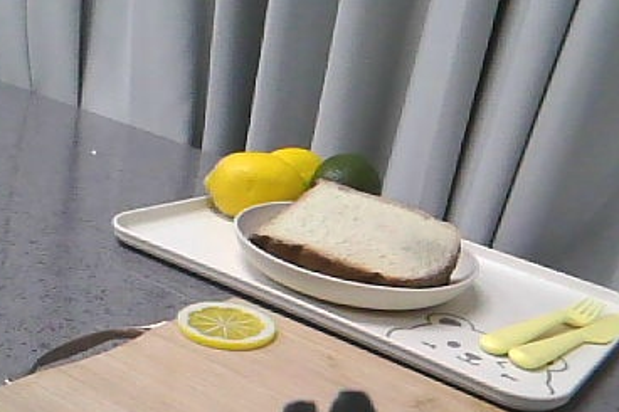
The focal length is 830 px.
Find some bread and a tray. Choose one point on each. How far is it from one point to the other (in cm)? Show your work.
Bread: pixel (349, 234), depth ~ 61.3 cm
Tray: pixel (184, 234), depth ~ 68.7 cm
Difference in the image plane ~ 13.4 cm
Depth difference = 68.7 - 61.3 = 7.4 cm
Total distance = sqrt(difference in the image plane**2 + depth difference**2) = sqrt(13.4**2 + 7.4**2) = 15.3 cm
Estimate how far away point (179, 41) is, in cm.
99.6
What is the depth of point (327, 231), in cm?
61.3
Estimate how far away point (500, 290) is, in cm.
68.9
